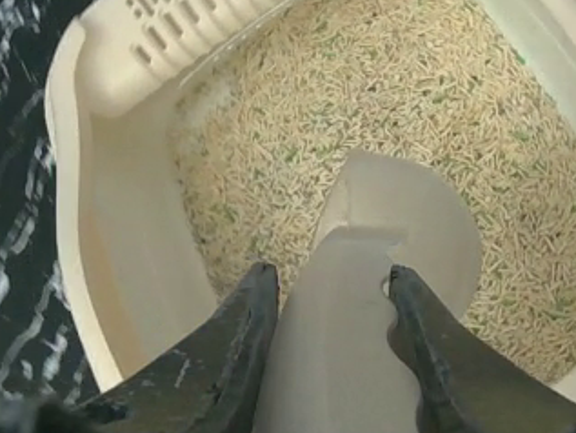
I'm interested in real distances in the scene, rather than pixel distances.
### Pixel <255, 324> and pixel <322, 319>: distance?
About 25 millimeters apart.

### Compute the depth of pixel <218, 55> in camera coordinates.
489 millimeters, roughly.

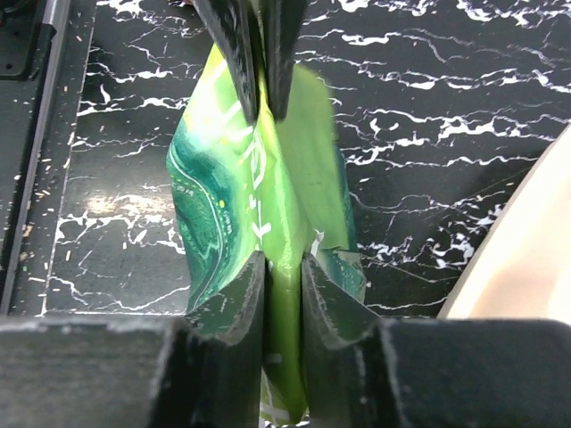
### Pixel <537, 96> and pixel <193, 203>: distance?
About 395 millimeters apart.

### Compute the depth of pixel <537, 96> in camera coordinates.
384 millimeters, roughly.

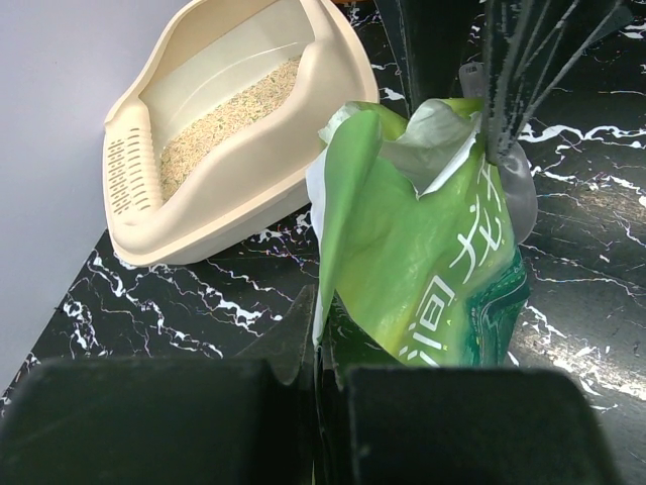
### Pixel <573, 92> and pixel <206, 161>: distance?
About 373 millimeters apart.

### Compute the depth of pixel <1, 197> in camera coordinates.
487 millimeters, roughly.

